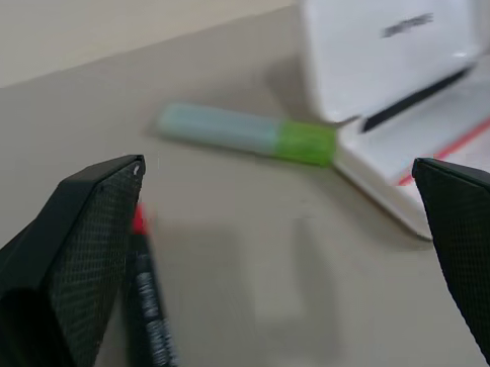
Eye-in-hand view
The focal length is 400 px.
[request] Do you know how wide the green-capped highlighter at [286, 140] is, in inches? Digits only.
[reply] 0.9
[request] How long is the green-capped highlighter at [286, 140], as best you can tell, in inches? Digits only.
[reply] 4.3
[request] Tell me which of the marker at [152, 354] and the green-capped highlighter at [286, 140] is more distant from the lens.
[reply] green-capped highlighter
